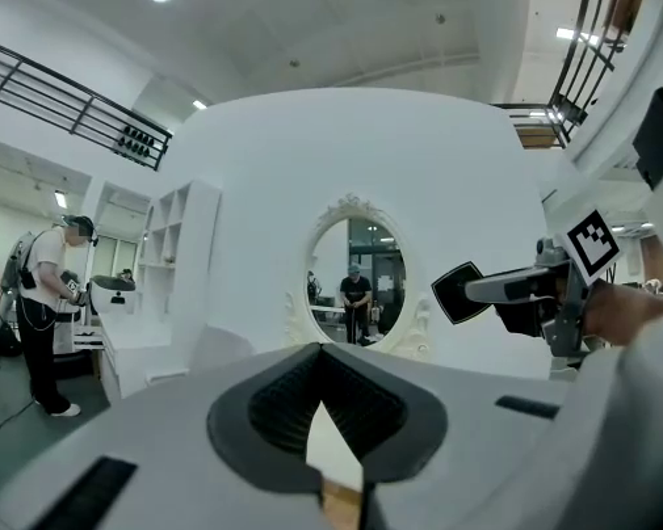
What is the depth value of the point at [372, 71]? Tell me briefly.
=> Approximately 345 centimeters.
What is the depth value of the point at [154, 228]? Tell me briefly.
=> Approximately 136 centimeters.
What is the depth value of the point at [166, 175]? Tell me briefly.
=> Approximately 207 centimeters.
What is the depth value of the point at [340, 307]? Tell me briefly.
=> Approximately 87 centimeters.
What is the depth value of the point at [286, 104]? Tell me briefly.
=> Approximately 123 centimeters.
